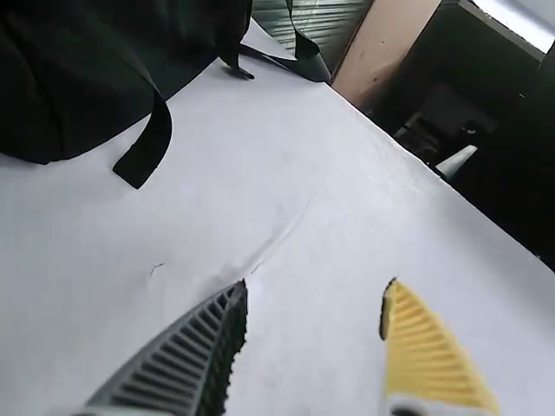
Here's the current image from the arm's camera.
How far from the camera would you say the spot at [450, 63] is (centimeters)? Round it.
=> approximately 134 centimetres
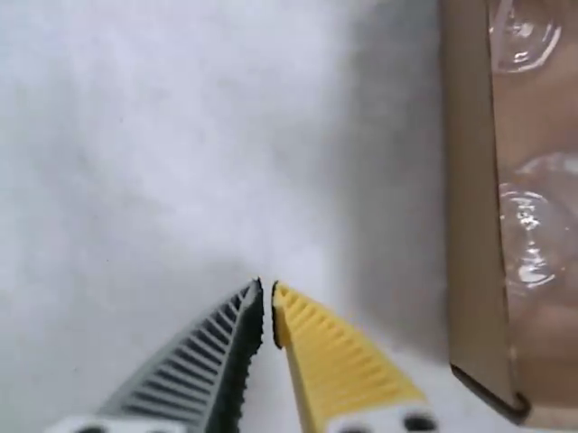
How far from the camera would you say the spot at [435, 139] is (centimeters)? Round it.
=> approximately 15 centimetres
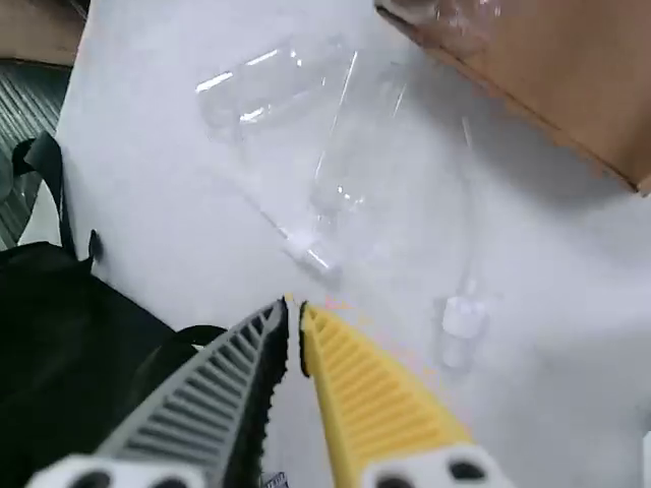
How far from the camera would you say the spot at [317, 237] is (centimeters)? Round it.
=> approximately 33 centimetres
